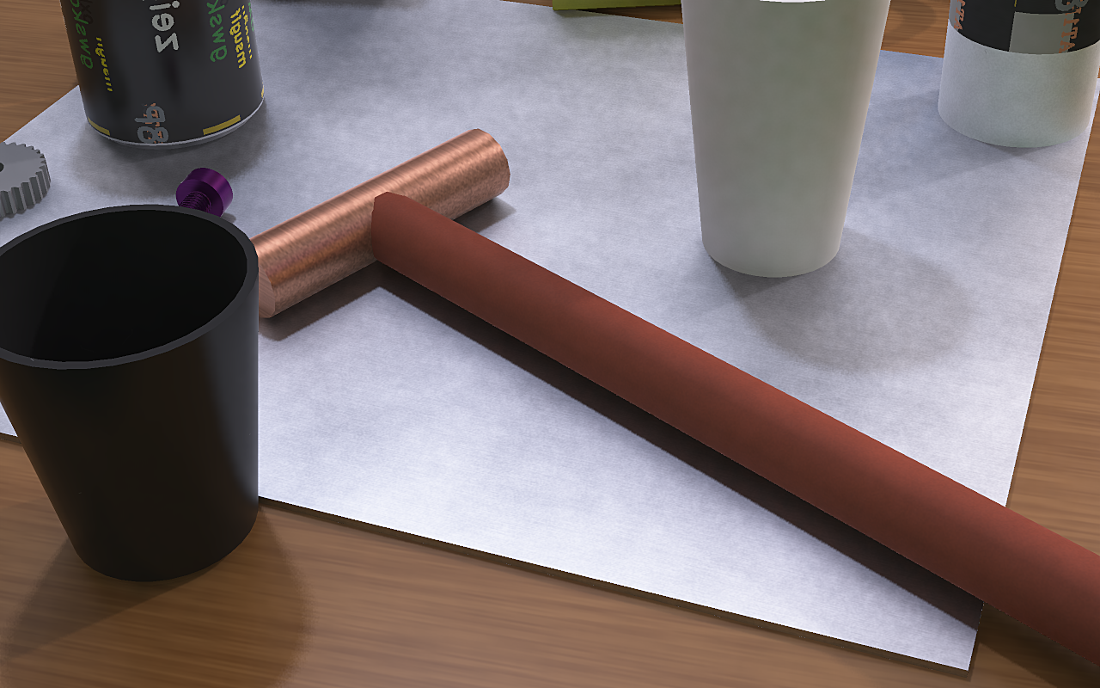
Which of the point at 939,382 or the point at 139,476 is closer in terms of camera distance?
the point at 139,476

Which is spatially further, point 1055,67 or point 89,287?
point 1055,67

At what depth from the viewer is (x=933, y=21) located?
0.728m

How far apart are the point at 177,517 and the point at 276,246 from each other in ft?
0.438

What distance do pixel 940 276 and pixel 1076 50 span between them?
0.389 feet

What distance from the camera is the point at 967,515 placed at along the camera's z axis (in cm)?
42.0

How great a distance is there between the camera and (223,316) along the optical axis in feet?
1.323

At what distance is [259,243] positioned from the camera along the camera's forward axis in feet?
1.762

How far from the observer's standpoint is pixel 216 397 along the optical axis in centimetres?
41.4

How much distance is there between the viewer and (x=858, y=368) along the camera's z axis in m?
0.514

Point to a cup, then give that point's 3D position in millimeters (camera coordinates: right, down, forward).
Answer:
(149, 417), at (-101, 19, 403)

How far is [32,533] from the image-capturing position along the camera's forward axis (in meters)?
0.467

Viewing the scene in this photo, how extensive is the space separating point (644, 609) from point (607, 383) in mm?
86

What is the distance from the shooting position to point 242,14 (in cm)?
63.8

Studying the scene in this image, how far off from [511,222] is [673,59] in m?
0.148

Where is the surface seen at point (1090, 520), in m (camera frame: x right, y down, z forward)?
(0.155, 0.051, 0.457)

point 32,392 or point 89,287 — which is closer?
point 32,392

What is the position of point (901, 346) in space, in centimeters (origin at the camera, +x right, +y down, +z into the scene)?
(11.5, 0.1, 52.3)
